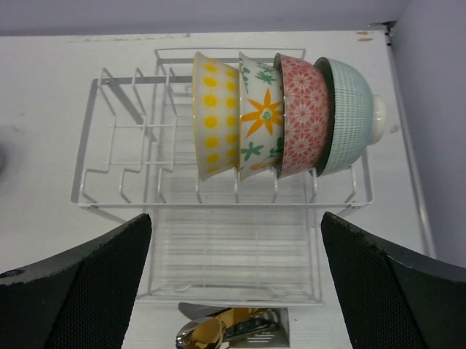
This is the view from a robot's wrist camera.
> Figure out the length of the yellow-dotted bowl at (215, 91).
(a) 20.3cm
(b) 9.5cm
(b)
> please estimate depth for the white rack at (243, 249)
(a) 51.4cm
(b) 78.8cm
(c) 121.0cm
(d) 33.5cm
(a)
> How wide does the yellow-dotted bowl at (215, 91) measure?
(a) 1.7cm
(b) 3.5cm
(b)
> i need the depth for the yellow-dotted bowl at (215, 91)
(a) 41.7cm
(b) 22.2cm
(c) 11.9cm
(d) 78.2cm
(b)
